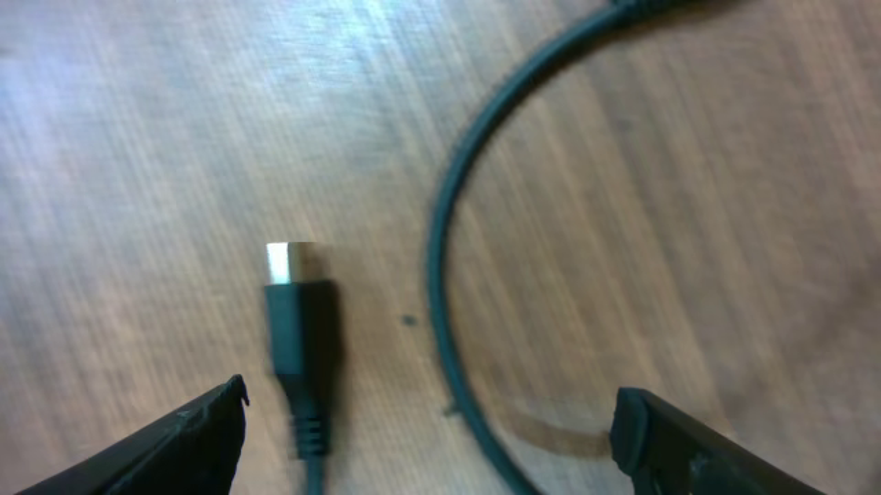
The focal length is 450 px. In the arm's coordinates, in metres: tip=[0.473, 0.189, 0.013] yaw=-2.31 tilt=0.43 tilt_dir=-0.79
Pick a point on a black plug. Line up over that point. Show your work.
Black plug: pixel (296, 337)
Going straight down, the gripper lands at: (433, 378)
Error right in the image ≈ -0.032 m
Error up in the image ≈ 0.013 m
Image right, in the arm's axes = (cos(yaw), sin(yaw)) = (cos(-2.31), sin(-2.31)) = (-0.674, -0.739)
Image up, in the arm's axes = (-sin(yaw), cos(yaw)) = (0.739, -0.674)
Move = error right × image right + error up × image up = -0.032 × (-0.674, -0.739) + 0.013 × (0.739, -0.674) = (0.031, 0.015) m
Goal = tip + move = (0.473, 0.189) + (0.031, 0.015) = (0.504, 0.204) m
Length of the move = √(0.031² + 0.015²) = 0.034 m
Lined up already (within 0.02 m)? 0.034 ≥ 0.02, so no
